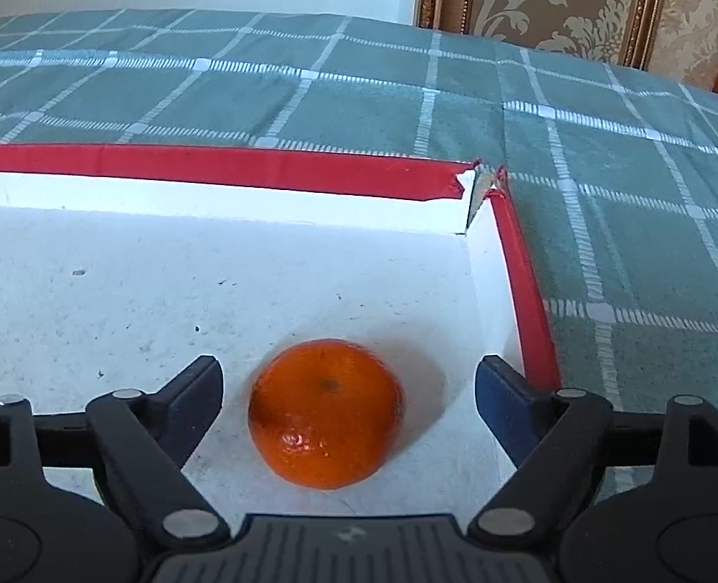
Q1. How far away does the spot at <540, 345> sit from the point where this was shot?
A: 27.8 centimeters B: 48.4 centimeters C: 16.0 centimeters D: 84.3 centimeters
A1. C

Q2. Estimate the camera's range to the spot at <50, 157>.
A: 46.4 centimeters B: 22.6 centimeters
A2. B

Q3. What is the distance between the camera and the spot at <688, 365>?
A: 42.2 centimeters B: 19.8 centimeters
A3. B

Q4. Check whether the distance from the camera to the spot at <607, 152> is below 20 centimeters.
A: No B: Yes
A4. A

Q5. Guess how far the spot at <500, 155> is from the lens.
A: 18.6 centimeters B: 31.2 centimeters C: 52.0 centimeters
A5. B

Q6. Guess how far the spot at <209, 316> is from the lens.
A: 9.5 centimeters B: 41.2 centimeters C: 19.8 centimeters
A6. C

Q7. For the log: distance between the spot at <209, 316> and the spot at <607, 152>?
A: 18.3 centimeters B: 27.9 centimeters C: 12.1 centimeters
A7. B

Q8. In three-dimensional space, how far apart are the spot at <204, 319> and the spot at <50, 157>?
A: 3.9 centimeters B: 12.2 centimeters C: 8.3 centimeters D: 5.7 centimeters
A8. B

